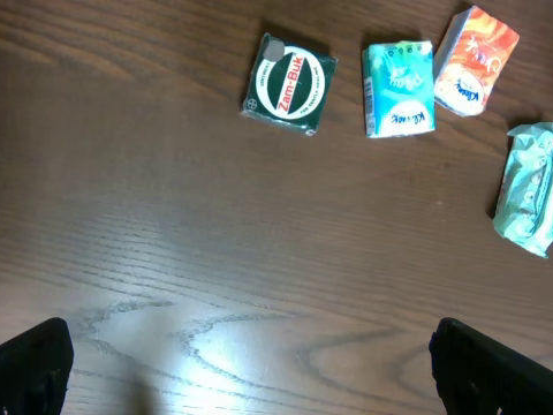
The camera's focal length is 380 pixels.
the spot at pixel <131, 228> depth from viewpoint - 31.0 cm
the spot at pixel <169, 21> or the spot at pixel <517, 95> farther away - the spot at pixel <517, 95>
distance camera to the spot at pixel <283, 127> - 32.5 cm
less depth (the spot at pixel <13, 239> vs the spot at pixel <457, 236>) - the spot at pixel <13, 239>
